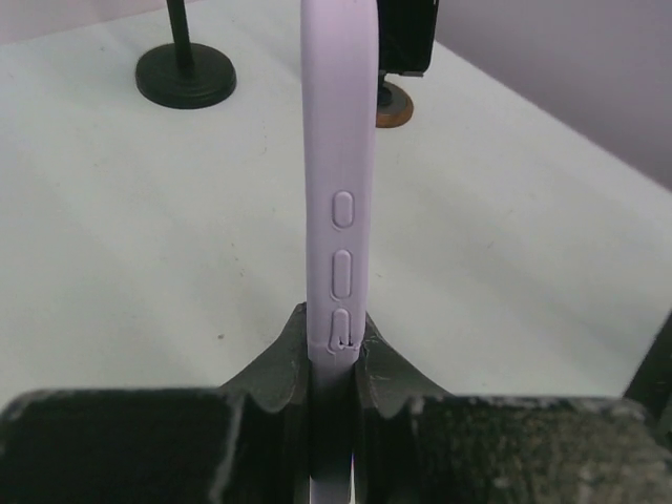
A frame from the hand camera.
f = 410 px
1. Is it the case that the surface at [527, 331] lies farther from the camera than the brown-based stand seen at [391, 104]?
No.
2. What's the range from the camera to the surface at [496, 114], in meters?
Roughly 0.537 m.
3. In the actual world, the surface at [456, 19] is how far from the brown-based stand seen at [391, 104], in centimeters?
Roughly 27.9 cm.
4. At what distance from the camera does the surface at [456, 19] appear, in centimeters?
Roughly 65.2 cm.
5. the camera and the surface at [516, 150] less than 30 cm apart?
No.
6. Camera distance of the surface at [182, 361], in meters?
Roughly 0.296 m.
